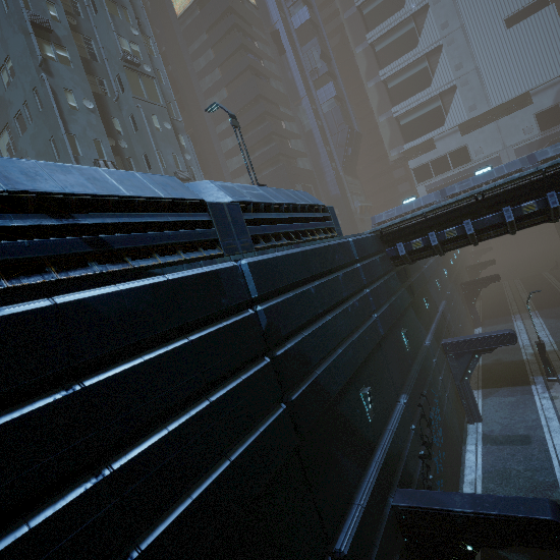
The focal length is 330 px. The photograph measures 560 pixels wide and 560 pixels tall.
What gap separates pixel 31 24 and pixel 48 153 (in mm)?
7298

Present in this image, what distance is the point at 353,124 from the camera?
170 ft

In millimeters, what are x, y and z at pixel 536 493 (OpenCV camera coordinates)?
(10220, 8508, 12640)

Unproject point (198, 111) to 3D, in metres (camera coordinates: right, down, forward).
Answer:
(-11.41, -23.61, 46.00)

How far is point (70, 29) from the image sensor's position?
23.1 metres

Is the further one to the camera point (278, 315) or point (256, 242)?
point (256, 242)

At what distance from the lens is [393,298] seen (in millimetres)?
13428

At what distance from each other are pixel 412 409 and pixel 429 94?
49972 mm

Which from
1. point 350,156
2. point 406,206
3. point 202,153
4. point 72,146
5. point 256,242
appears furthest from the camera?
point 350,156

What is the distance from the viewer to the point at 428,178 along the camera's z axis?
48.5 metres

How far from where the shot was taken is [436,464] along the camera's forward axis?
1197 centimetres

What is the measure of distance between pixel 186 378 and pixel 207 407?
1.79ft

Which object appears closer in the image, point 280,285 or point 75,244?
point 75,244

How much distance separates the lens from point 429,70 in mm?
46319

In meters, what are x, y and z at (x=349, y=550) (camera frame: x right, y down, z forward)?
(1.40, 5.37, 6.46)

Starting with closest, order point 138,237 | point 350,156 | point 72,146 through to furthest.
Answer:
point 138,237 → point 72,146 → point 350,156

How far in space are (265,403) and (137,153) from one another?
24.3 metres

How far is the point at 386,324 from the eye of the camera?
1180 centimetres

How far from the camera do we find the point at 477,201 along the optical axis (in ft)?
39.0

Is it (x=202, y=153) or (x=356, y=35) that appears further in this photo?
(x=356, y=35)

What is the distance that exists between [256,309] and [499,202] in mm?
10560

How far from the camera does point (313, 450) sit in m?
6.75

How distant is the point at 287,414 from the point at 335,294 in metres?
3.92
